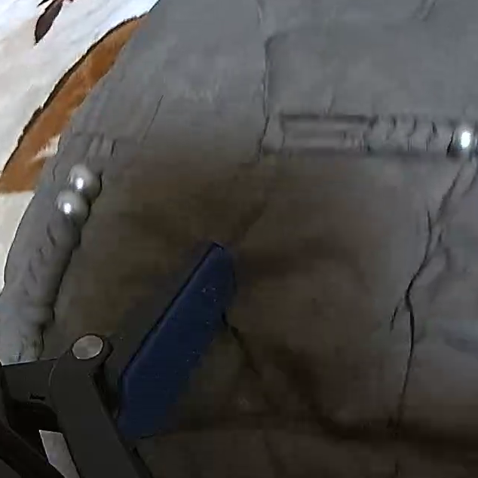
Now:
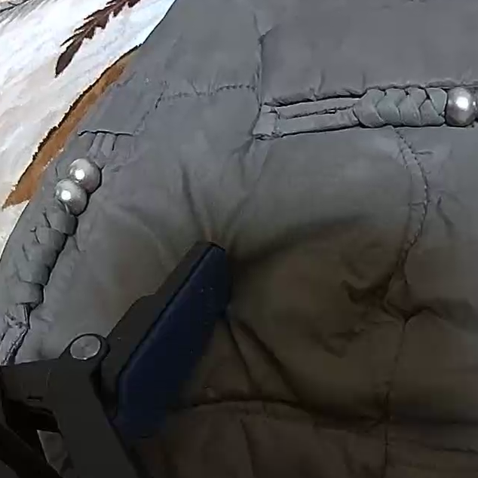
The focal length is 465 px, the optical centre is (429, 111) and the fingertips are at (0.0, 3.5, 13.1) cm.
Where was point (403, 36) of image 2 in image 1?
[410, 60]
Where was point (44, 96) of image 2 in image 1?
[25, 67]
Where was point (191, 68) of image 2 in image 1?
[194, 72]
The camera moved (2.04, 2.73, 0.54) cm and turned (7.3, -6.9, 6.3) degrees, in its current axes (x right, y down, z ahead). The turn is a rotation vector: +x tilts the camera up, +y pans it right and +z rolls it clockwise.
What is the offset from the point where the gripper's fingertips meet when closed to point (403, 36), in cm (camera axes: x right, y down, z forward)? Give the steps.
Same point in image 1: (410, 60)
Lens distortion: small
With the camera's turn undone = (410, 60) rotated by (-7.3, 6.9, -6.3) degrees = (464, 119)
Disparity in y = 119 - 36 = 83 px
Pixels from centre = 119 - 111 = 8 px
Depth = (focal length * move down - pixels from centre * move ahead) / disparity = (465 * 2.73 - 8 * 0.54) / 83 = (1269.45 - 4.32) / 83 = 1265.13 / 83 = 15.2 cm
Right of the camera = (x - centre x) * depth / focal length = (403 - 429) * 15.2 / 465 = -0.8 cm
Down from the camera = (y - centre y) * depth / focal length = (36 - 111) * 15.2 / 465 = -2.5 cm
Offset = (right, down, depth) - fingertips = (-0.8, -2.5, 15.2) - (0.0, 3.5, 13.1) = (-0.8, -6.0, 2.1) cm
Is that point where the fingertips would close? no
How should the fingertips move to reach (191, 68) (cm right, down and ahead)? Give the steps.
Same point in image 1: (194, 72)
Lens distortion: large, but it mostly cancels out here
With the camera's turn undone = (194, 72) rotated by (-7.3, 6.9, -6.3) degrees = (261, 154)
Disparity in y = 154 - 68 = 86 px
Pixels from centre = 154 - 111 = 43 px
Depth = (focal length * move down - pixels from centre * move ahead) / disparity = (465 * 2.73 - 43 * 0.54) / 86 = (1269.45 - 23.22) / 86 = 1246.23 / 86 = 14.5 cm
Right of the camera ≈ -8.2 cm
Down from the camera ≈ -1.5 cm
Offset = (right, down, depth) - fingertips = (-8.2, -1.5, 14.5) - (0.0, 3.5, 13.1) = (-8.2, -5.0, 1.4) cm
Is that point where the fingertips would close? no
